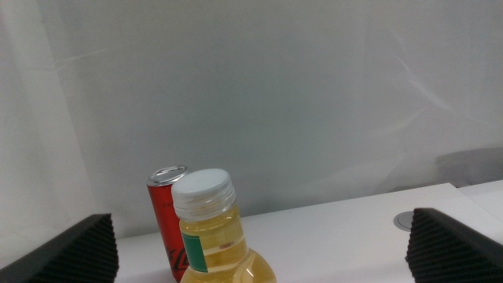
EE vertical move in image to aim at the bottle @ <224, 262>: Down.
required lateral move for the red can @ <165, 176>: Left.
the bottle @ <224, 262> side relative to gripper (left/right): Left.
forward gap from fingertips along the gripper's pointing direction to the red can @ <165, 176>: 0.297 meters.
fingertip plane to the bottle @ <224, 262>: 0.080 meters.
